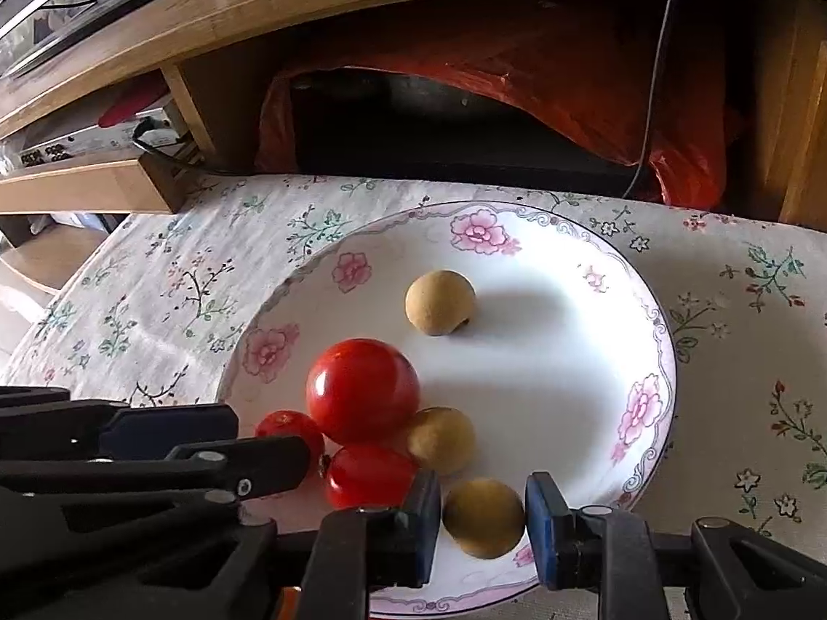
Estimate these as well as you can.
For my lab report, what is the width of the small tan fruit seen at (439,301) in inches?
Somewhere near 1.2 inches.
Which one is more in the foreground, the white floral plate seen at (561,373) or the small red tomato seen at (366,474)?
The nearer one is the small red tomato.
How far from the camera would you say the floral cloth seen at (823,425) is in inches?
I'd estimate 7.2 inches.
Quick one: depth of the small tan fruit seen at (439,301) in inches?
Around 8.9 inches.
